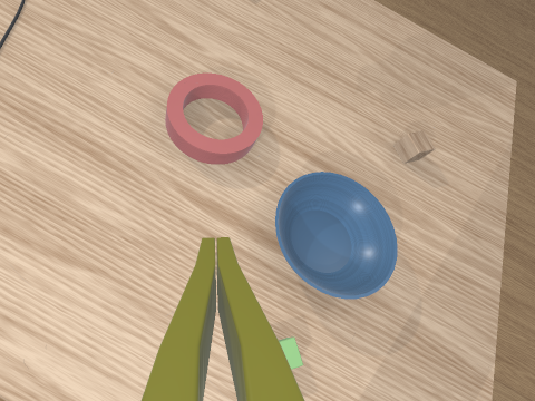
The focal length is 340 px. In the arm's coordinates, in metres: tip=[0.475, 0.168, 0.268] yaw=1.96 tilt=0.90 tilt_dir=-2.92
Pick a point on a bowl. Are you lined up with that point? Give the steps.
Bowl: at (336, 235)
Where the gripper would land if it went straight down: (170, 312)
Gap right in the image: about 0.179 m
Gap up in the image: about 0.079 m
Image right, in the arm's axes = (cos(yaw), sin(yaw)) = (cos(1.96), sin(1.96)) = (-0.379, 0.925)
Image up, in the arm's axes = (-sin(yaw), cos(yaw)) = (-0.925, -0.379)
Move = gap right * image right + gap up * image up = 0.179 * (-0.379, 0.925) + 0.079 * (-0.925, -0.379) = (-0.141, 0.136) m
Target = tip + move = (0.475, 0.168) + (-0.141, 0.136) = (0.334, 0.304) m
Length of the move = sqrt((-0.141)^2 + 0.136^2) = 0.196 m
Lined up (within 0.02 m)? 0.196 >= 0.02, so no
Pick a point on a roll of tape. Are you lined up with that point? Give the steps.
Roll of tape: at (225, 95)
Where the gripper would land if it went straight down: (170, 312)
Gap right in the image: about 0.059 m
Gap up in the image: about 0.248 m
Image right, in the arm's axes = (cos(yaw), sin(yaw)) = (cos(1.96), sin(1.96)) = (-0.379, 0.925)
Image up, in the arm's axes = (-sin(yaw), cos(yaw)) = (-0.925, -0.379)
Move = gap right * image right + gap up * image up = 0.059 * (-0.379, 0.925) + 0.248 * (-0.925, -0.379) = (-0.252, -0.039) m
Target = tip + move = (0.475, 0.168) + (-0.252, -0.039) = (0.223, 0.129) m
Length of the move = sqrt((-0.252)^2 + (-0.039)^2) = 0.255 m
Lined up (within 0.02 m)? 0.255 >= 0.02, so no
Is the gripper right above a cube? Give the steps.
Cube: at (414, 146)
Where the gripper would land if it went straight down: (170, 312)
Gap right in the image: about 0.297 m
Gap up in the image: about 0.194 m
Image right, in the arm's axes = (cos(yaw), sin(yaw)) = (cos(1.96), sin(1.96)) = (-0.379, 0.925)
Image up, in the arm's axes = (-sin(yaw), cos(yaw)) = (-0.925, -0.379)
Move = gap right * image right + gap up * image up = 0.297 * (-0.379, 0.925) + 0.194 * (-0.925, -0.379) = (-0.292, 0.201) m
Target = tip + move = (0.475, 0.168) + (-0.292, 0.201) = (0.183, 0.369) m
Length of the move = sqrt((-0.292)^2 + 0.201^2) = 0.354 m
Lined up (within 0.02 m)? 0.354 >= 0.02, so no
